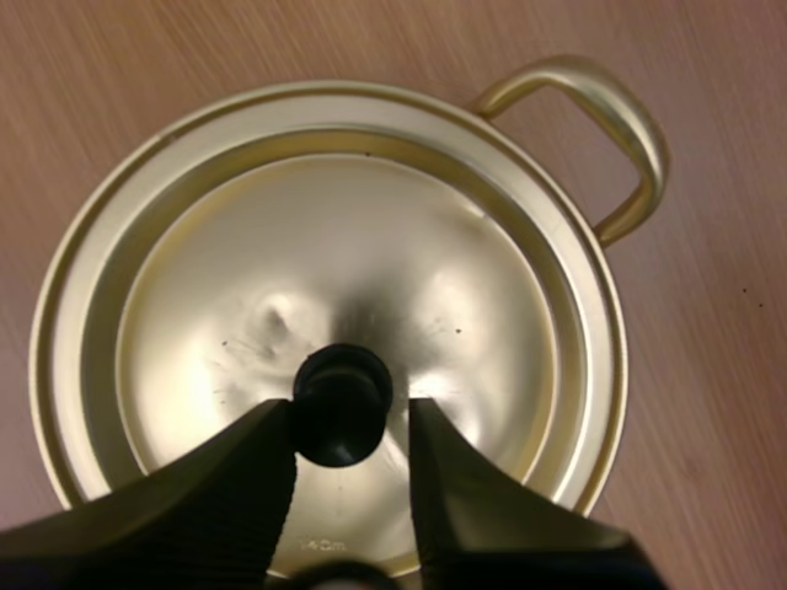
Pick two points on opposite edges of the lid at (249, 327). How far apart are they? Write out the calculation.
True span ≈ 16.7 cm
Endpoints: (35, 330), (622, 324)
Span in pixels = sqrt((622 - 35)^2 + (330 - 324)^2) = 587 px
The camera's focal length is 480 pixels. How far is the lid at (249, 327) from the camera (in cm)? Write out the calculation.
Distance = focal length * true span / span in pixels = 480 * 16.7 / 587 = 13.7 cm
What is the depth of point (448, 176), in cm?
13.5
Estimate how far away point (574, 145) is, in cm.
20.2
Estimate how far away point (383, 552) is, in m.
0.15
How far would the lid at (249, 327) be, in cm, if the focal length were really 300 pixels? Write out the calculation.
Distance = focal length * true span / span in pixels = 300 * 16.7 / 587 = 8.5 cm
